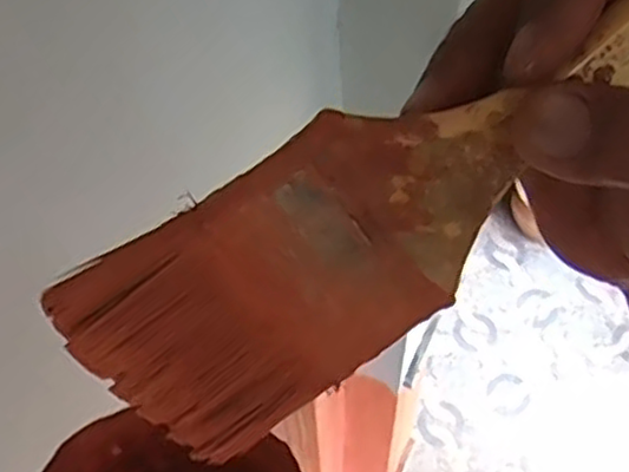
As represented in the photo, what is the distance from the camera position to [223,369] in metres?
0.200

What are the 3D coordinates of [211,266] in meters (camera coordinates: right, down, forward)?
(-0.023, 0.007, 0.189)

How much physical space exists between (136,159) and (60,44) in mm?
105

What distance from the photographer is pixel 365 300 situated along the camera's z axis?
203 millimetres

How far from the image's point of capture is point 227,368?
0.200 metres

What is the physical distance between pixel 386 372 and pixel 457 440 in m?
1.647

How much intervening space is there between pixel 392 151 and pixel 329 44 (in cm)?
52.1

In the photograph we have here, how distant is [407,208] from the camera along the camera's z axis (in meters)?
0.196

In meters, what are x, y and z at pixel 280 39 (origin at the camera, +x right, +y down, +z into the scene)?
(-0.026, -0.155, 0.651)

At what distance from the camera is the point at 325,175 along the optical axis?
0.186 meters

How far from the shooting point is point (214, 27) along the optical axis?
0.628 meters

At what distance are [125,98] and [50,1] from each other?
0.284 feet

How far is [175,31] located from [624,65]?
48.6 centimetres

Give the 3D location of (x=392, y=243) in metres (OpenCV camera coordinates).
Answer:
(0.019, 0.002, 0.199)

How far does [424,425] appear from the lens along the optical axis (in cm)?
285.1

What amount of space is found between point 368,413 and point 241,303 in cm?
180.8

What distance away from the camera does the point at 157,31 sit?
62.8 cm

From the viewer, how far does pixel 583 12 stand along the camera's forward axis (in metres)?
0.187
